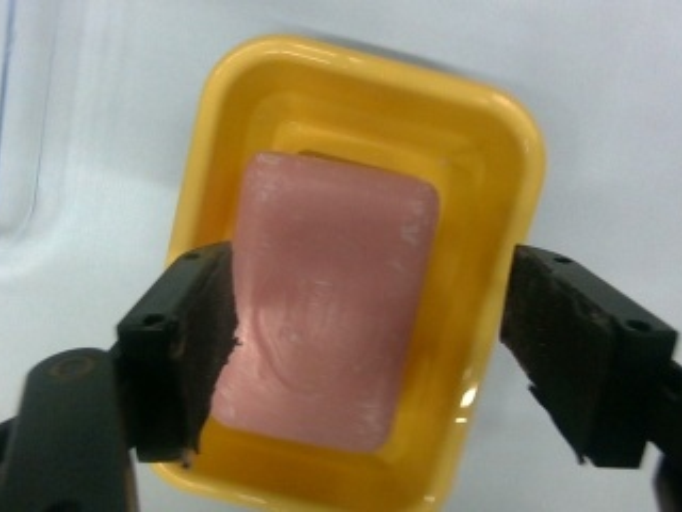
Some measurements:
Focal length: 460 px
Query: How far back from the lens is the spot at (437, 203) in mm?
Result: Around 122 mm.
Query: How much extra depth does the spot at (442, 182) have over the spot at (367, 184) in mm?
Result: Roughly 30 mm.
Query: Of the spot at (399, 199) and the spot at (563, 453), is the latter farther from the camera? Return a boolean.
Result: true
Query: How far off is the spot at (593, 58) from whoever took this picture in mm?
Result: It's about 156 mm away.
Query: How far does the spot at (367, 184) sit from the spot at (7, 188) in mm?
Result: Just about 127 mm.
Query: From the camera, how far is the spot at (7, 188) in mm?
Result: Roughly 155 mm from the viewpoint.
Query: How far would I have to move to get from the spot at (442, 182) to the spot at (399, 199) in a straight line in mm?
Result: I'd say 36 mm.
